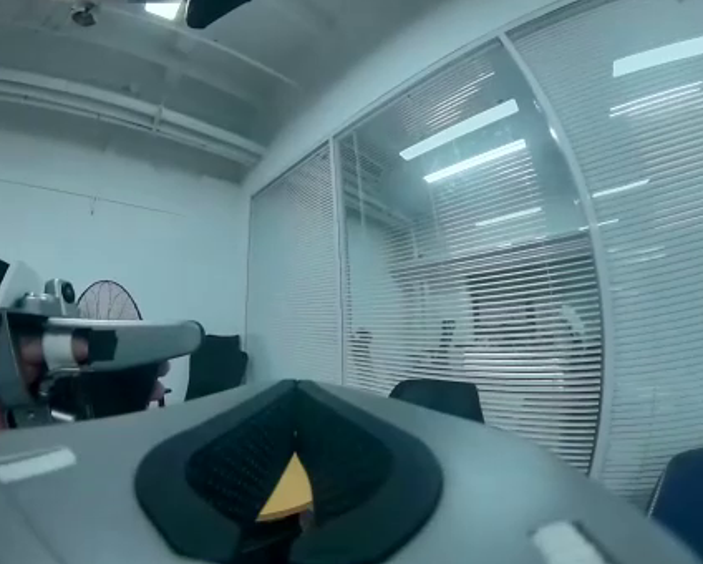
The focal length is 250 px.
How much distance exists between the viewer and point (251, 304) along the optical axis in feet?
6.35

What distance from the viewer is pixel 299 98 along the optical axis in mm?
1708

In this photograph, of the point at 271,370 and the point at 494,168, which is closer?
the point at 494,168

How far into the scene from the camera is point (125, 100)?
105.5cm

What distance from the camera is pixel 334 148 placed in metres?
1.41

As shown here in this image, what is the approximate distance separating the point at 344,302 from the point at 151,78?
2.79m

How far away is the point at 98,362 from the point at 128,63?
3.09m

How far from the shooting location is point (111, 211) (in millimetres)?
1376

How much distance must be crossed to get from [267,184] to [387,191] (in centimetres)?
118.7

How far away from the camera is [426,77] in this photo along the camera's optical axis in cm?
100.6

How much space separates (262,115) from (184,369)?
256.8 cm

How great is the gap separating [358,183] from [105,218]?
1.96m

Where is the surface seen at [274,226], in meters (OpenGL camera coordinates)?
(-0.578, 0.423, -1.804)

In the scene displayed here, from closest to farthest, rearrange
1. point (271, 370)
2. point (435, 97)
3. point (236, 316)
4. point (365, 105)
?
point (435, 97), point (365, 105), point (271, 370), point (236, 316)

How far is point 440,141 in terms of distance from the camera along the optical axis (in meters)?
1.00

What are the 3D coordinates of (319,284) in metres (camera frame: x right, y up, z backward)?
(-0.182, -0.015, -1.424)

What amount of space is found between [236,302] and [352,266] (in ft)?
4.33

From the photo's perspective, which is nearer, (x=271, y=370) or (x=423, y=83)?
(x=423, y=83)

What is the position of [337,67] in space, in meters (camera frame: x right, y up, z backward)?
(-0.031, 1.512, -1.427)

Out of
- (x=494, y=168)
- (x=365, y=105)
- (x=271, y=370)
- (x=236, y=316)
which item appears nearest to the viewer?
(x=494, y=168)

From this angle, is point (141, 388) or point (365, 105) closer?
point (141, 388)

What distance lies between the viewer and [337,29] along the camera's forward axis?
56.68 inches

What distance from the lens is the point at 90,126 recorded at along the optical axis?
1191 mm
